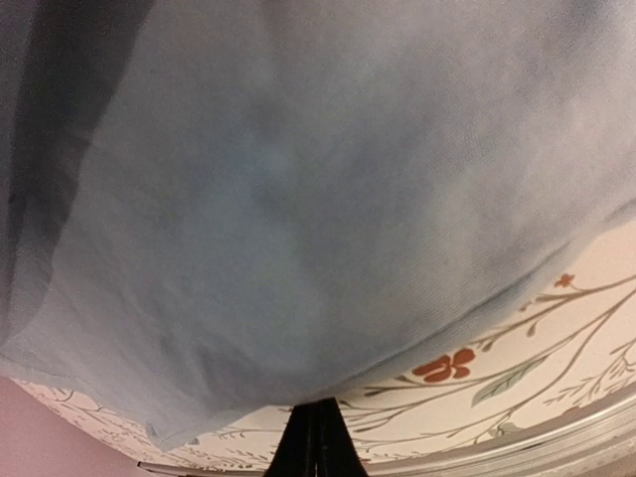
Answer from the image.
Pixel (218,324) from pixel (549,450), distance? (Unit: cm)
16.3
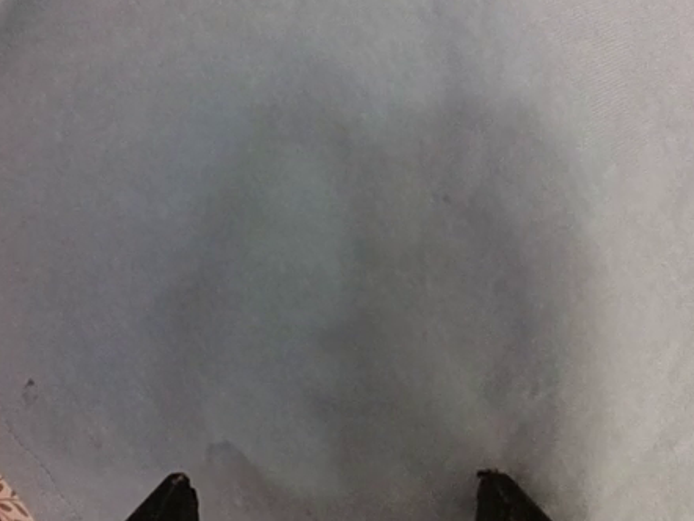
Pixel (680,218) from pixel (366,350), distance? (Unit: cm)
6.2
